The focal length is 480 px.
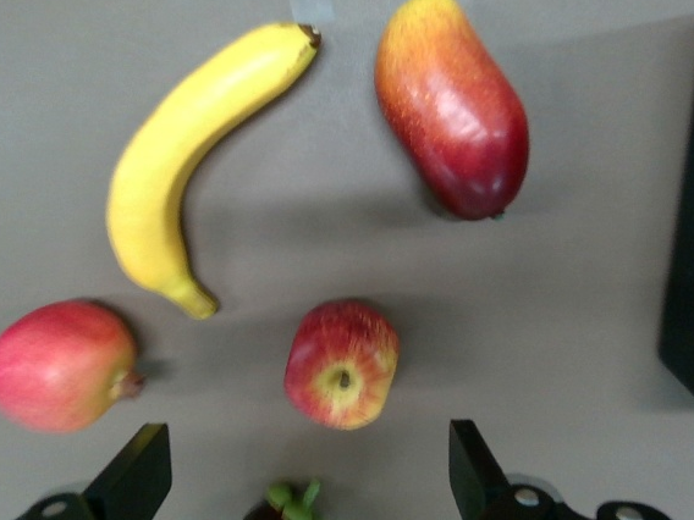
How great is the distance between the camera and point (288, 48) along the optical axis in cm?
24.3

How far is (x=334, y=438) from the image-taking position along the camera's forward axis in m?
0.345

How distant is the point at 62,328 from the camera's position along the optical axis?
0.900ft

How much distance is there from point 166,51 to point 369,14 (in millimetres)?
121

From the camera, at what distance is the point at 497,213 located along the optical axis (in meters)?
0.260

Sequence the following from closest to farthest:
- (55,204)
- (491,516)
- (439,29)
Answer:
(491,516)
(439,29)
(55,204)

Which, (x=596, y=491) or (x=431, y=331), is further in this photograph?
(x=596, y=491)

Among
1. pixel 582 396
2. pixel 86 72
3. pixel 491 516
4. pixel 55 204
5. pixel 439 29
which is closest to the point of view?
pixel 491 516

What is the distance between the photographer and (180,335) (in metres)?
0.326

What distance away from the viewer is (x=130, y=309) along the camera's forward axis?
0.322 metres

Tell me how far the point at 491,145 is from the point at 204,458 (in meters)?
0.297

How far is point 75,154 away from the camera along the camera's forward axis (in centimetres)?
29.4

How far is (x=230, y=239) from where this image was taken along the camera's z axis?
1.005ft

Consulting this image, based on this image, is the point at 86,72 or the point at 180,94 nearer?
the point at 180,94

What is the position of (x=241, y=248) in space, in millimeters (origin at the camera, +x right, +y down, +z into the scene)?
(-69, -8, 308)

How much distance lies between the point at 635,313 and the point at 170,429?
0.334 metres

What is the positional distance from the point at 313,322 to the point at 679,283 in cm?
22.9

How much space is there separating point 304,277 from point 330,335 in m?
0.061

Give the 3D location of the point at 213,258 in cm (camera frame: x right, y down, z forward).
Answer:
(-8.8, -0.1, 31.0)

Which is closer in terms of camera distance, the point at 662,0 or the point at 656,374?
the point at 662,0

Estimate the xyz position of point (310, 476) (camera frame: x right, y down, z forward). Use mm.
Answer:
(-27, 162, 354)

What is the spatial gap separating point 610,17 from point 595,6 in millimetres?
11

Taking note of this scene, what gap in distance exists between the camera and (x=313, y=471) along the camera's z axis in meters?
0.353
